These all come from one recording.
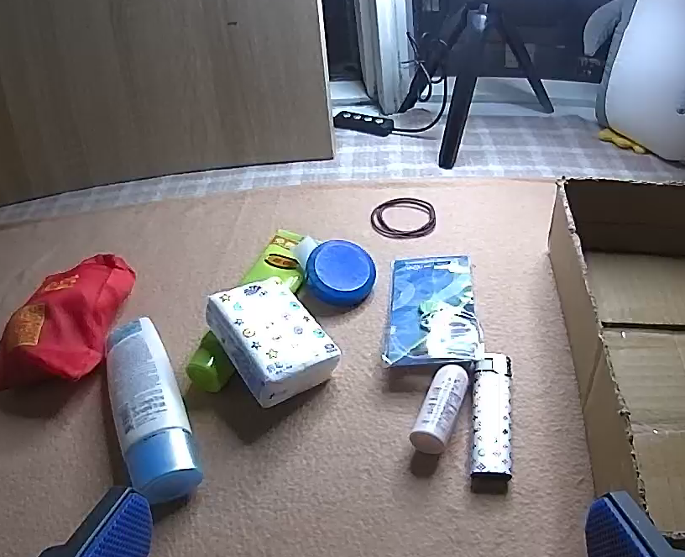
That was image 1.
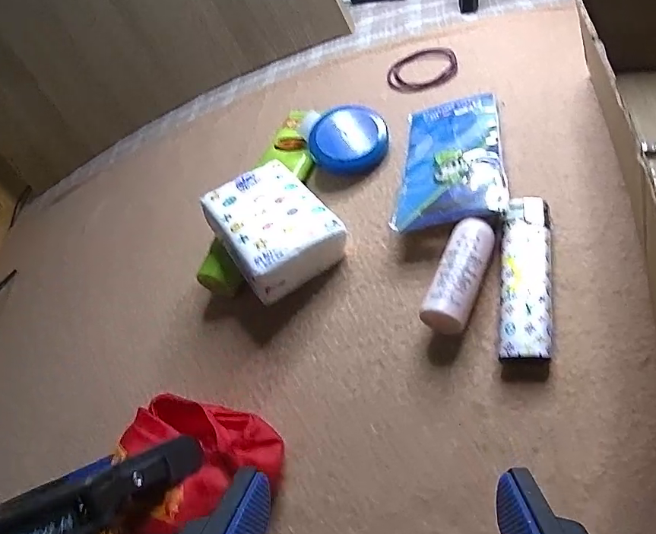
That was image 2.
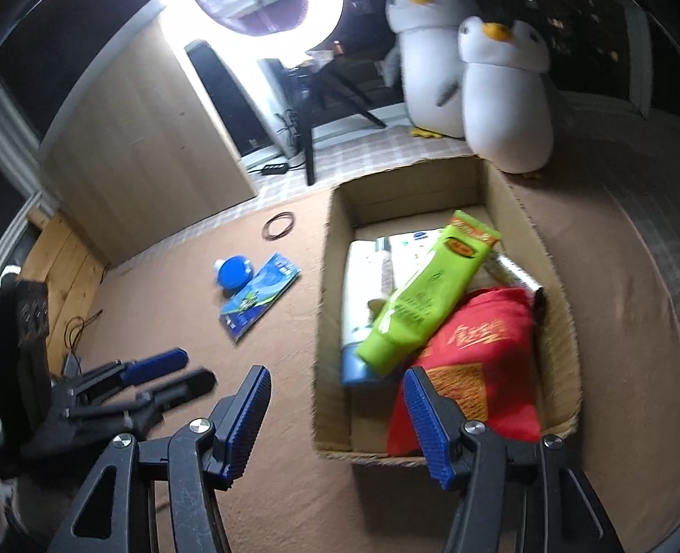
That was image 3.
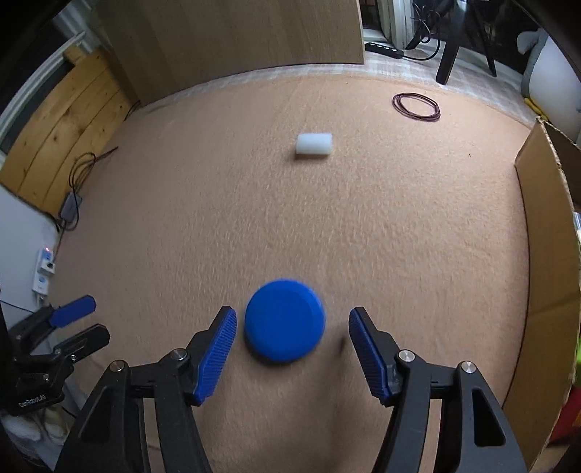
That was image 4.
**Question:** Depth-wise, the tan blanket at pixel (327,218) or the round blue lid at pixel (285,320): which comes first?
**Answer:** The round blue lid

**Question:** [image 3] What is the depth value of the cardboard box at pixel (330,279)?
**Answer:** 9.1 inches

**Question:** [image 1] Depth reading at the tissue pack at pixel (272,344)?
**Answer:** 11.5 inches

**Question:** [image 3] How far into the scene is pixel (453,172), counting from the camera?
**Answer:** 10.3 inches

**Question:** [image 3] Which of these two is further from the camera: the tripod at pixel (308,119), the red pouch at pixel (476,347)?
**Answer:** The tripod

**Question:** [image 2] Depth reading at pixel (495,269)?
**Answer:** 8.2 inches

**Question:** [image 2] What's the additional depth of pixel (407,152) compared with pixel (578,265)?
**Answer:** 3.3 inches

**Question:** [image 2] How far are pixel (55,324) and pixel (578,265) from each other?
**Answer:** 16.9 inches

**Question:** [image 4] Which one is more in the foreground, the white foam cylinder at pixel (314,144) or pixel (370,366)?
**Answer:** Pixel (370,366)

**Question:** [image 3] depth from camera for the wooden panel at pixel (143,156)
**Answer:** 16.2 inches

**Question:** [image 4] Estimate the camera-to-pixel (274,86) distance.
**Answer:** 10.1 inches

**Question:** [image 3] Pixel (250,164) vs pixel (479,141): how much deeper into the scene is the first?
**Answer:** 10.9 inches

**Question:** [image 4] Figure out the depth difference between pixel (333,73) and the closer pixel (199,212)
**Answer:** 1.9 inches

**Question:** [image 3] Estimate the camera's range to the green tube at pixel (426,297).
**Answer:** 7.6 inches

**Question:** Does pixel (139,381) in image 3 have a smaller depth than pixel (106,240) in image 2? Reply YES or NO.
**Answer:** YES

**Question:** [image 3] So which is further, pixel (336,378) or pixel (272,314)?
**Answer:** Pixel (272,314)

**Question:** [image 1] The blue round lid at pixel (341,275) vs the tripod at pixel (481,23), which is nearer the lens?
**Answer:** The blue round lid

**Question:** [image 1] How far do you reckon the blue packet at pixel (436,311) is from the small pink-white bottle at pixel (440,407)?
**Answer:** 3.0 inches

